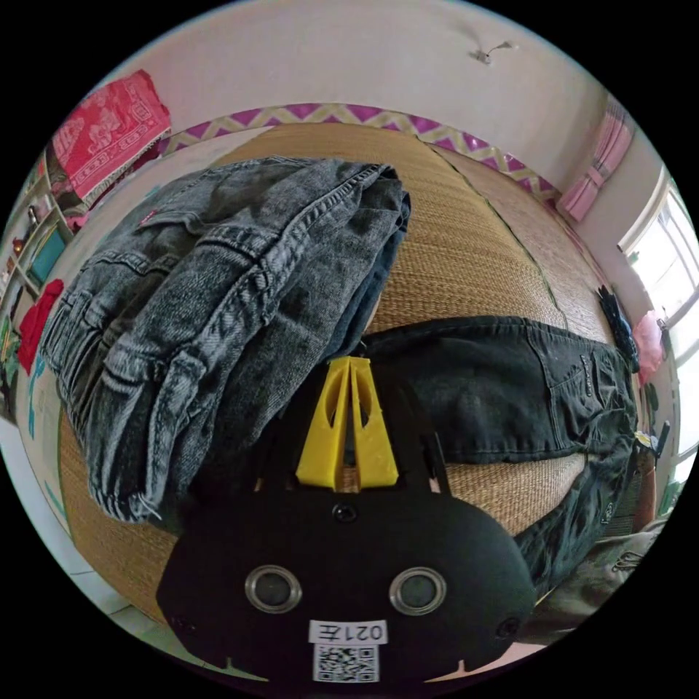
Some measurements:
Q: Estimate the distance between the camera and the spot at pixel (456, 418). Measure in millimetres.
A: around 222 millimetres
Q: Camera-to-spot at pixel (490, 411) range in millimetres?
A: around 228 millimetres
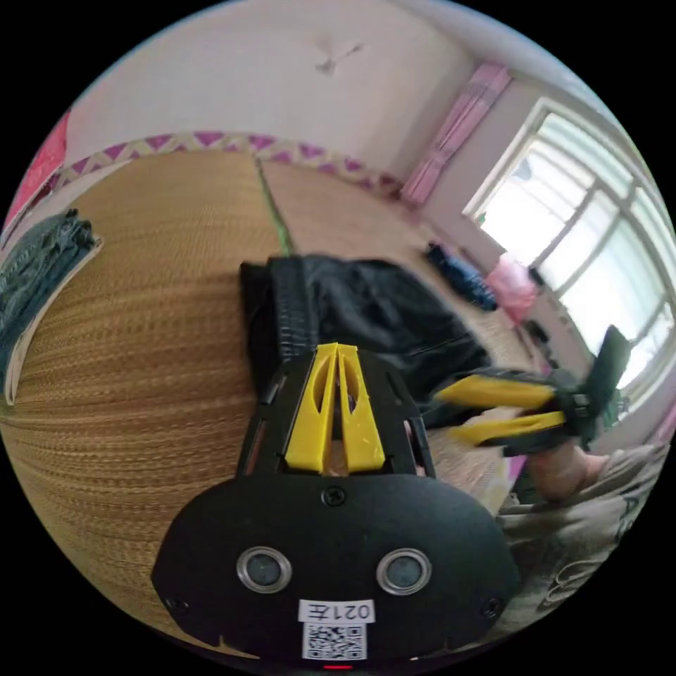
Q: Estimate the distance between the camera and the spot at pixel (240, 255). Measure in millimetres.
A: around 370 millimetres
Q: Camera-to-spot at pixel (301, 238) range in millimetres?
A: around 508 millimetres
